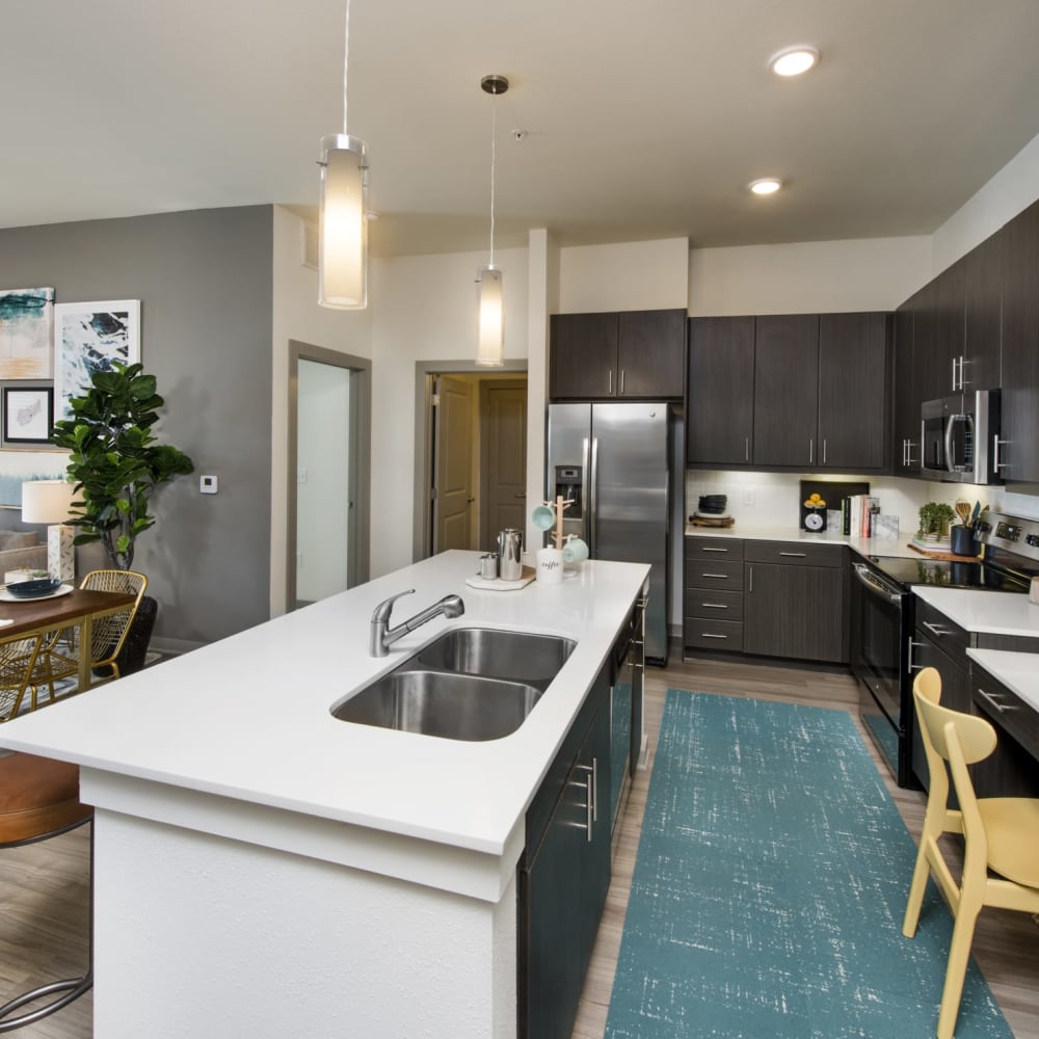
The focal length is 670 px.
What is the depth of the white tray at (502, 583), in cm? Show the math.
Edges: (467, 586), (535, 577)
Real size ≈ 26.9 cm
Size in pixels = √((535 − 467)² + (586 − 577)²) = 69 px
Distance = focal length × real size / size in pixels = 670 × 26.9 / 69 = 261.2 cm
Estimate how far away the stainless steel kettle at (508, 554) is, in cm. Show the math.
Edges: (510, 528), (510, 581)
Real size ≈ 21.1 cm
Size in pixels = 581 − 528 = 53 px
Distance = focal length × real size / size in pixels = 670 × 21.1 / 53 = 266.7 cm
